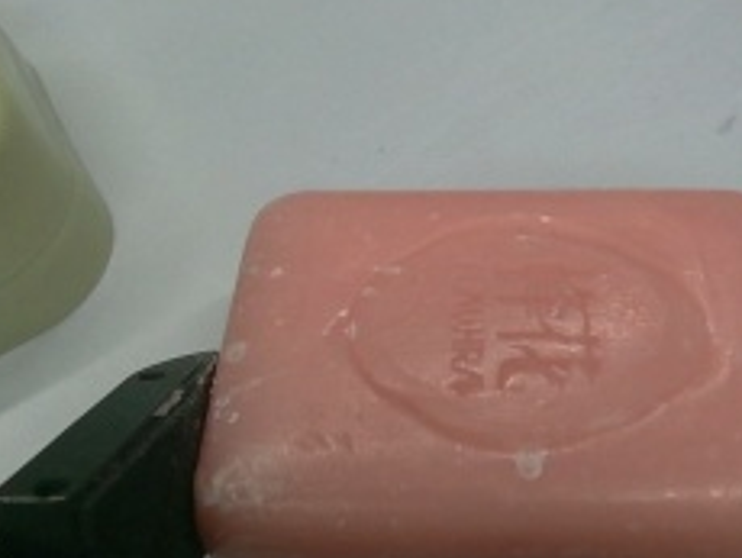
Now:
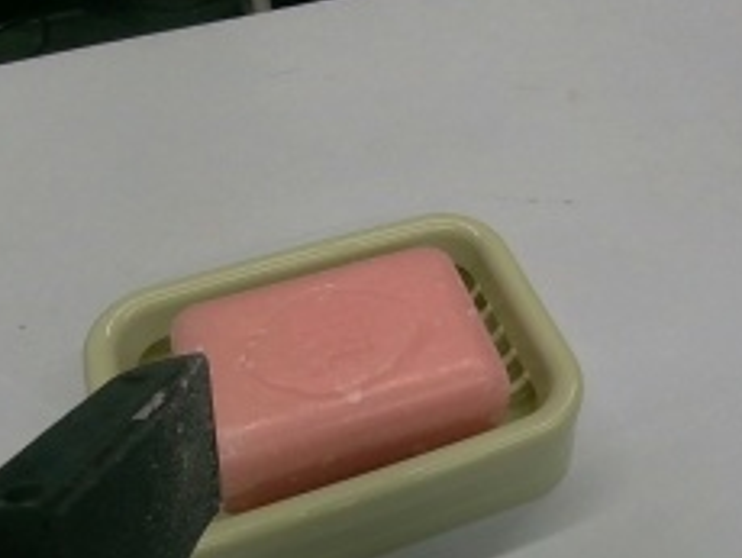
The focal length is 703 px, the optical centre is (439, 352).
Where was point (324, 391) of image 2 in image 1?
moved
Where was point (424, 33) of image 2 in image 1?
out of view
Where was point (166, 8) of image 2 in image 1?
out of view
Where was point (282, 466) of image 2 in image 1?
moved
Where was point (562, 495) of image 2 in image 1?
[87, 319]
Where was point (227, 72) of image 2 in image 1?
out of view
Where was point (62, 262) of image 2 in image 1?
out of view
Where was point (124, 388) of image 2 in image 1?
on the gripper
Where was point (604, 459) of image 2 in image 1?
[160, 255]
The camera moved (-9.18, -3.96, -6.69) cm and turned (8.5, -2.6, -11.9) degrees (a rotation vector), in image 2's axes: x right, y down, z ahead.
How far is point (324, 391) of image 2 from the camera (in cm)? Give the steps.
Same point in image 1: it moved, so can't triangulate
Estimated depth ~ 16.3 cm
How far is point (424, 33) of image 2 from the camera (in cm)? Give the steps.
Same point in image 1: out of view, so can't triangulate
Estimated depth ~ 33.6 cm
